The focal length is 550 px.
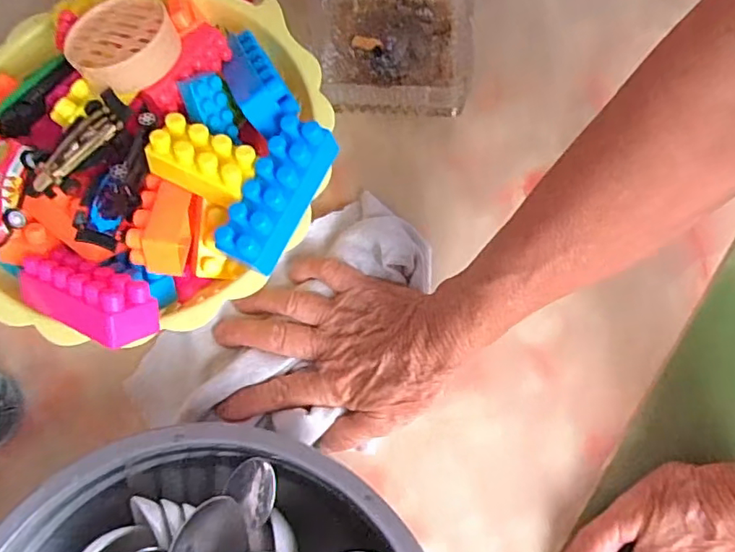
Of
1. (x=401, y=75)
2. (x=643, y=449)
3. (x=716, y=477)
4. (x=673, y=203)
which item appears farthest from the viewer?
(x=401, y=75)

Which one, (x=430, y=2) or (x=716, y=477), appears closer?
(x=716, y=477)

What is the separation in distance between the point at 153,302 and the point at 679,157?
0.854ft

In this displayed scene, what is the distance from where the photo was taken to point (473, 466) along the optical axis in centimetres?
34.7

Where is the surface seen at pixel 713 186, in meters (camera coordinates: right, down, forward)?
(0.145, -0.037, 0.232)

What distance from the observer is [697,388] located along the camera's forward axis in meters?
0.356

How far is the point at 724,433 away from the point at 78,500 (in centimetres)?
38.3

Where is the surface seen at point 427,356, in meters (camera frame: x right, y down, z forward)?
(0.034, 0.045, 0.313)

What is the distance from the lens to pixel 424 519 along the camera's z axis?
34.1 centimetres

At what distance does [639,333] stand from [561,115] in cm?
16.6

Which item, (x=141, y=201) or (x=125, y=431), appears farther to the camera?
(x=125, y=431)

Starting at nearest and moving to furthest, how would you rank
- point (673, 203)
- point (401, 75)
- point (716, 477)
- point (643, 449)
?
point (673, 203), point (716, 477), point (643, 449), point (401, 75)

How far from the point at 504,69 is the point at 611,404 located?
0.250 metres

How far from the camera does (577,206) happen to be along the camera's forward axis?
25.2 centimetres

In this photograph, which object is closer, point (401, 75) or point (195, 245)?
point (195, 245)

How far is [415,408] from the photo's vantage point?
31.9 cm

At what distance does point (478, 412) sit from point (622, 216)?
6.41 inches

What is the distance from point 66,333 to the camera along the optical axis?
0.312 metres

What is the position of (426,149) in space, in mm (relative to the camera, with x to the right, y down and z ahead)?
(44, -93, 408)

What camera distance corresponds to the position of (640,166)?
23.3 cm

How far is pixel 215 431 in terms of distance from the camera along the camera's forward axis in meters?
0.295

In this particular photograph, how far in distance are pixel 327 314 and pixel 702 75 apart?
23.0 centimetres

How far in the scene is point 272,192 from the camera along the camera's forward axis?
30.2 centimetres
